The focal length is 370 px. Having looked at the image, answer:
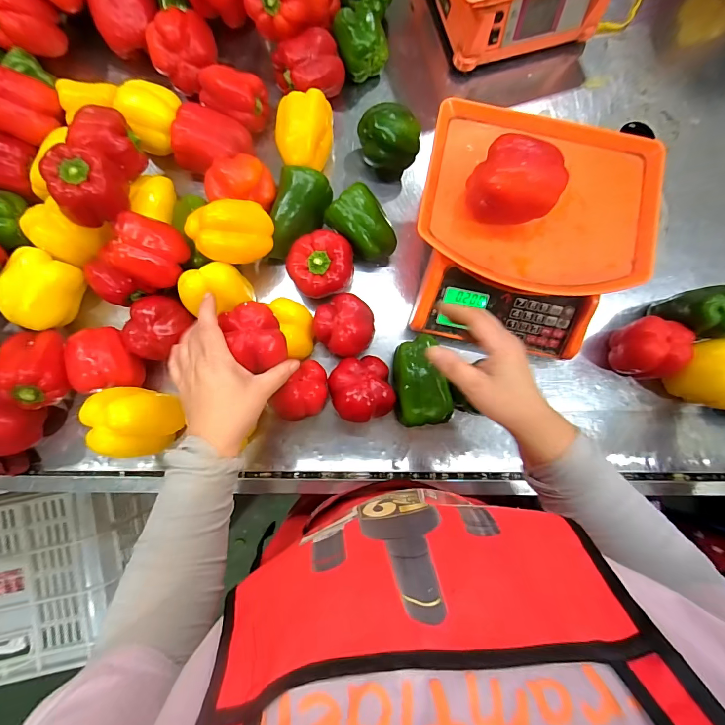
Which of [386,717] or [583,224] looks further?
[583,224]

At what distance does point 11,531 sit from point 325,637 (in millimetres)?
888

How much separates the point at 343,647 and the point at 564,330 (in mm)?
463

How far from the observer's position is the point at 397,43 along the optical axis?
61.9 centimetres

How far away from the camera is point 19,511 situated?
73.9 centimetres

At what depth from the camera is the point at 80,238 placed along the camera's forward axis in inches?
18.78

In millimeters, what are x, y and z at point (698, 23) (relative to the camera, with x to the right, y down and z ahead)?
(595, -601, 665)

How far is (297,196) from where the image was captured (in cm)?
49.7

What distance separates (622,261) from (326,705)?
1.682ft

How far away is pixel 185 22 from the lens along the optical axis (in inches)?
19.34

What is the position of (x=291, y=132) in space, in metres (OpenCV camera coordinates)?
(-0.097, -0.317, 0.507)

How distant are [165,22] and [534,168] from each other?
51.4 centimetres

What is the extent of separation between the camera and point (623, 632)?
18.9cm

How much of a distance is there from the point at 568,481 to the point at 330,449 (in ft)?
1.003

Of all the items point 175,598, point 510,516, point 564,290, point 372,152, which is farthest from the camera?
point 372,152

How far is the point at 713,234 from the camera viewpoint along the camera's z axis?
56.8 cm

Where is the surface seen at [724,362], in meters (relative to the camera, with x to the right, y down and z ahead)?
(0.457, -0.001, 0.480)

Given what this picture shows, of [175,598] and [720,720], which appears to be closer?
[720,720]

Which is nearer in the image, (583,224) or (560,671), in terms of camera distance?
(560,671)

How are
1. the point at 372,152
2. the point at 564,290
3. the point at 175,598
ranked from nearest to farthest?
the point at 175,598
the point at 564,290
the point at 372,152

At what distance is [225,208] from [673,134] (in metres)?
0.706

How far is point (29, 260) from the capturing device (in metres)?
0.456

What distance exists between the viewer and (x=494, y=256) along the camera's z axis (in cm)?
44.9
